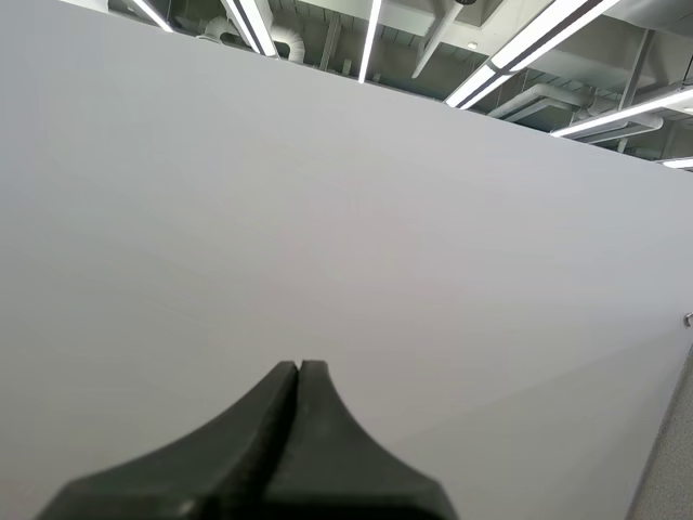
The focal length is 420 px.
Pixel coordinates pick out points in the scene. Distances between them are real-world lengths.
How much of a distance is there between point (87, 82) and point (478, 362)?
0.51 metres

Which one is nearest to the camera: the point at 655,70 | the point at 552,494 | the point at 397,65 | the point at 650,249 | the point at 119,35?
the point at 119,35

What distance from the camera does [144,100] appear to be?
16.76 inches

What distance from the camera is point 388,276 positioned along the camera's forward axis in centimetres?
46.0

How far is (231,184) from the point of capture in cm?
44.0

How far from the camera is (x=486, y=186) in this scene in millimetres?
449

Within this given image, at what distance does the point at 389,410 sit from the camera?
1.587 feet

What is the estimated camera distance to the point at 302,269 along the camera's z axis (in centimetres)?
45.6

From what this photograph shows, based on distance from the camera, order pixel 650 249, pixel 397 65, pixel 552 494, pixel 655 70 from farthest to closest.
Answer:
pixel 397 65, pixel 655 70, pixel 552 494, pixel 650 249

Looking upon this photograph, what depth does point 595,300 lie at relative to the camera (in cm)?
47.2

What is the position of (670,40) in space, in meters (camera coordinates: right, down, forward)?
(2.687, -1.870, 3.482)

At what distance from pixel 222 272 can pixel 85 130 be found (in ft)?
0.66

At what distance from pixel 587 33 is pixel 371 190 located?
4.26 m

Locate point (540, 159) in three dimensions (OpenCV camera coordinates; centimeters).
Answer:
(20.5, -11.2, 44.6)

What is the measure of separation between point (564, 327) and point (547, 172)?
0.577 ft

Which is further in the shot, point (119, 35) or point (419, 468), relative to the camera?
point (419, 468)

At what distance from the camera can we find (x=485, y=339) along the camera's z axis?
47.4cm

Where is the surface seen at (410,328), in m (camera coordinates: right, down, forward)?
(0.069, 0.072, 0.469)

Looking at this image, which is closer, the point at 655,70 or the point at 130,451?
the point at 130,451

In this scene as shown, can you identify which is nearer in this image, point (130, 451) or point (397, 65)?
point (130, 451)

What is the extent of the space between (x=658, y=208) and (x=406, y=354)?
0.32 metres

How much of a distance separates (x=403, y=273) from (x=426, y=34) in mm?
4212

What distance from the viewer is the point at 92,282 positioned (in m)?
0.45
